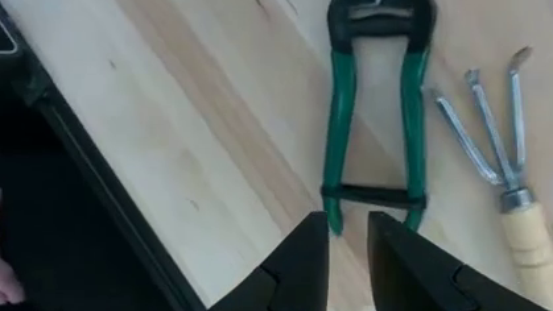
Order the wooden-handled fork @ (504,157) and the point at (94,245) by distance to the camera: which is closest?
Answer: The wooden-handled fork @ (504,157).
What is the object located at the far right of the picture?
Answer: It is a small three-pronged hand rake, or cultivator, with a pale wooden handle.
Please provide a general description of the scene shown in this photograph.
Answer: A pale surface with visible grain holds a green-handled tool with a black top and a black band, beside a three-pronged metal tool. Dark gripper fingers extend into view from the bottom edge. A dark area lies along the left side of the picture, with what seems to be part of a hand at its edge.
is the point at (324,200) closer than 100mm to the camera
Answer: No.
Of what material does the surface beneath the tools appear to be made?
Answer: Light-coloured wood
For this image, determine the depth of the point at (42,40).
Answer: 270mm.
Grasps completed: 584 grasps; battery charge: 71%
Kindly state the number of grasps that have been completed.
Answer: A total of 584 grasps have been completed.
